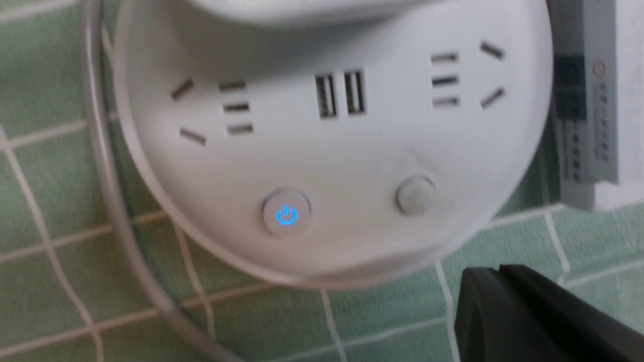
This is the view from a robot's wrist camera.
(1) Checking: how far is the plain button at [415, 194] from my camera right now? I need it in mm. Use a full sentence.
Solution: Looking through the camera, the plain button at [415, 194] is about 146 mm away.
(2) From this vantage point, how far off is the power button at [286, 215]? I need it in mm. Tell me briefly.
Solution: The depth of the power button at [286, 215] is 143 mm.
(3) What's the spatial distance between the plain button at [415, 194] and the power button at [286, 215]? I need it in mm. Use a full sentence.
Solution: The segment joining the plain button at [415, 194] and the power button at [286, 215] has a length of 42 mm.
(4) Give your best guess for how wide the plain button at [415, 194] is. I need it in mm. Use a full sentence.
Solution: The physical width of the plain button at [415, 194] comes out to 13 mm.
